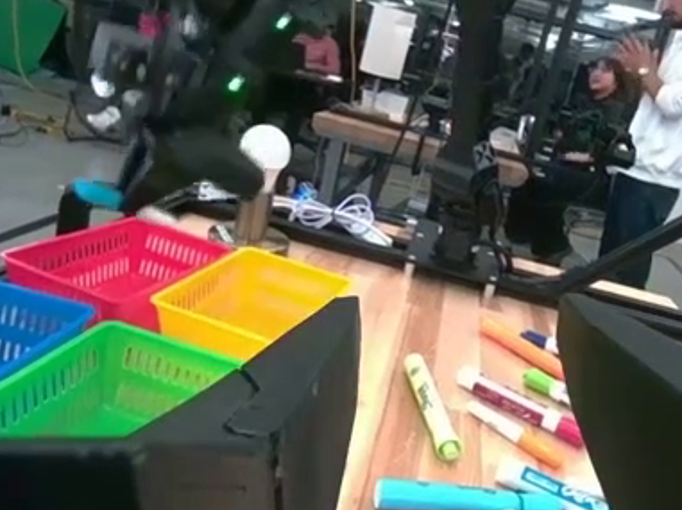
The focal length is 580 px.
move to the pink marker at column 541, row 416 in tool frame:
9.7cm right / 26.0cm down / 30.3cm forward.
the light-blue marker at column 584, row 505 sideways distance from gripper:
10.4cm right.
Image up/down needed from the tool axis for the light-blue marker at column 584, row 505:
Down.
range to the light-blue marker at column 584, row 505:
38.3cm.
